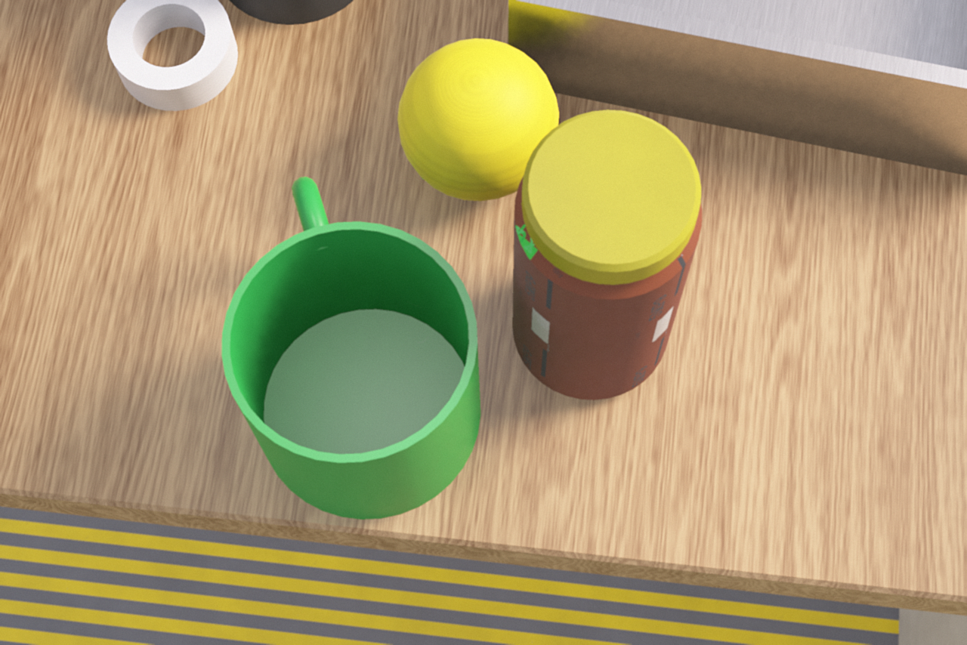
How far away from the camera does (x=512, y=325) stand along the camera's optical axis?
62.3 cm

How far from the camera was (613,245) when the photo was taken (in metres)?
0.50

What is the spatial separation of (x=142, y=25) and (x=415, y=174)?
5.47 inches

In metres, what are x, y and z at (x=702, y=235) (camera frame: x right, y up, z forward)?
(0.093, 0.037, 0.647)

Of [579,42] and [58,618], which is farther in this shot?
[58,618]

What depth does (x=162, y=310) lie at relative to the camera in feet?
2.10

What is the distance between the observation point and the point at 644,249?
0.50 m

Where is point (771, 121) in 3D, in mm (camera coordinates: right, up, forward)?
(124, 86, 652)

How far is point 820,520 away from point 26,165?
369 millimetres

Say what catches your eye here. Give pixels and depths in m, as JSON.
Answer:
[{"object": "jar", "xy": [602, 251], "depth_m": 0.495}, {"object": "ball", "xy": [475, 118], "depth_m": 0.597}]

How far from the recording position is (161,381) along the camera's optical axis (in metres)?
0.63

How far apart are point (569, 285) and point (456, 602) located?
1011 millimetres

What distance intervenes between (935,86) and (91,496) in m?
0.37

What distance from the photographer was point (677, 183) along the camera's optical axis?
0.50 meters

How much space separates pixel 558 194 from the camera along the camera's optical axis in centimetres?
50.3

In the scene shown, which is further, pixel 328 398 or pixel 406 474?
pixel 328 398

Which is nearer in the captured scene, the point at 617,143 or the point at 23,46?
the point at 617,143

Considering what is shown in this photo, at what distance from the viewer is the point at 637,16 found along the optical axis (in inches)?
23.87
